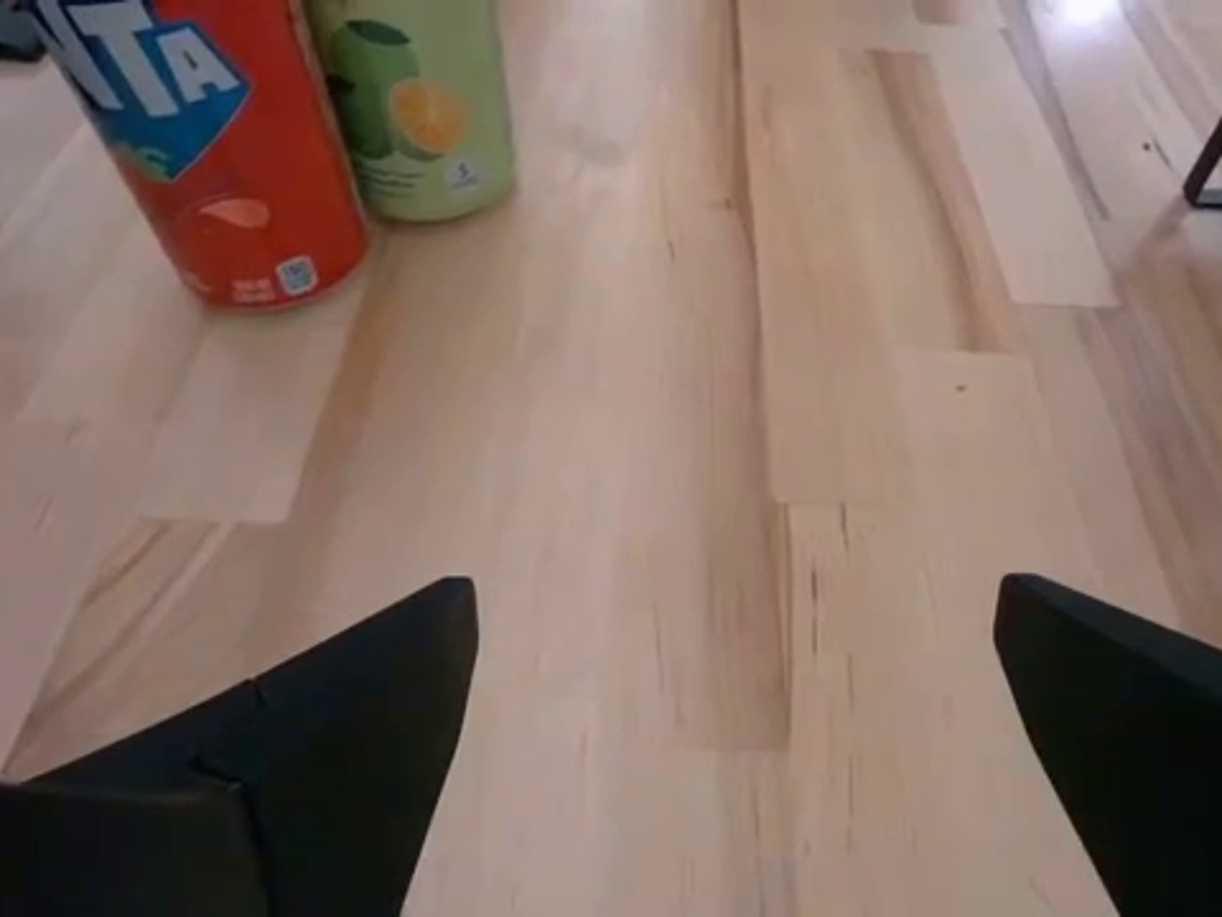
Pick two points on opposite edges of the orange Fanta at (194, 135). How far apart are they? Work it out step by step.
Real size ≈ 6.1 cm
Edge pixels: (122, 172), (313, 77)
Size in pixels = √((313 - 122)² + (172 - 77)²) = 213 px
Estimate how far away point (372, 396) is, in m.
0.263
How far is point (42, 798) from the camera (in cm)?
4.2
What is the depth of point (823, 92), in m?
0.379
